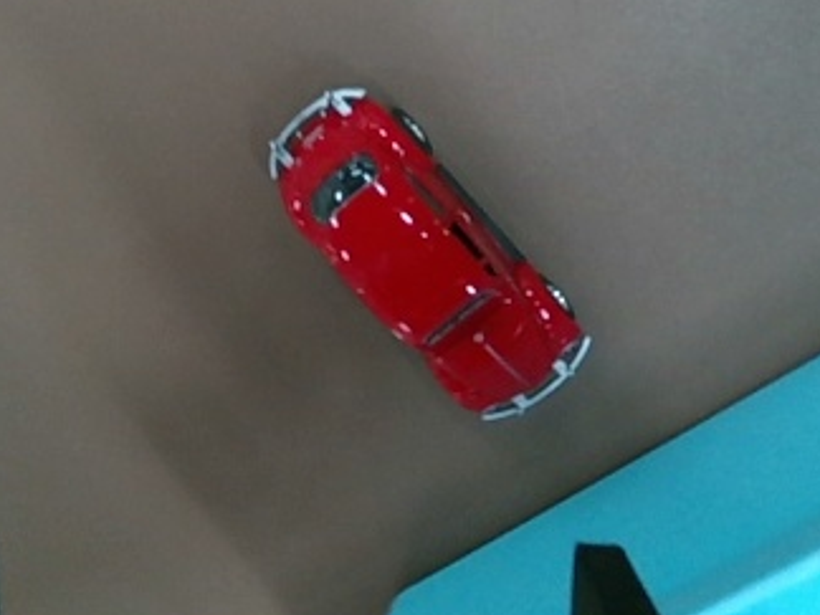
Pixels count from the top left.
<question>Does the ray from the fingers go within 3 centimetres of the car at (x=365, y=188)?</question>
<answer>No.</answer>
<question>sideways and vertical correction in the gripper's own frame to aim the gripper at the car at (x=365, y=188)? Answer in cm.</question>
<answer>1.4 centimetres right and 5.2 centimetres up.</answer>
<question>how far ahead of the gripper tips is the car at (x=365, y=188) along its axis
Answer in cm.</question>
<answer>13.0 centimetres.</answer>
